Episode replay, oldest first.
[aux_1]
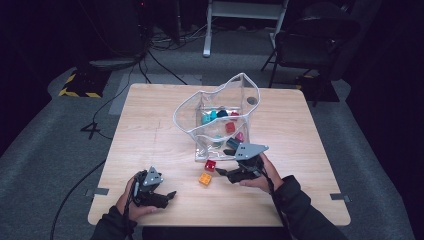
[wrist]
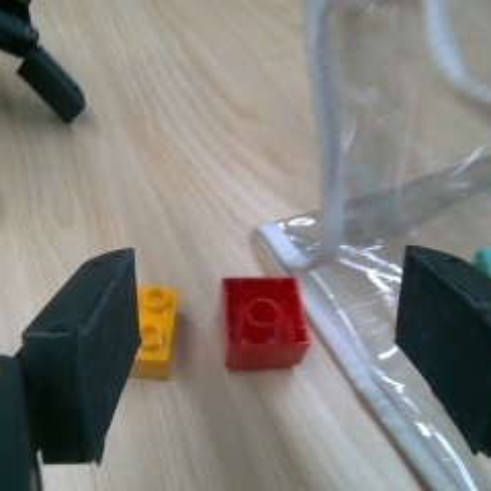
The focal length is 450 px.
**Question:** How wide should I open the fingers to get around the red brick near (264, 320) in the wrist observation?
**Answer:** 0.031 metres

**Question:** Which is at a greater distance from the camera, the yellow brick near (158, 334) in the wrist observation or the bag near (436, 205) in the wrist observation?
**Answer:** The bag

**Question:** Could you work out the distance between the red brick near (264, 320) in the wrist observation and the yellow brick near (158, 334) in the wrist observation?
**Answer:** 0.043 metres

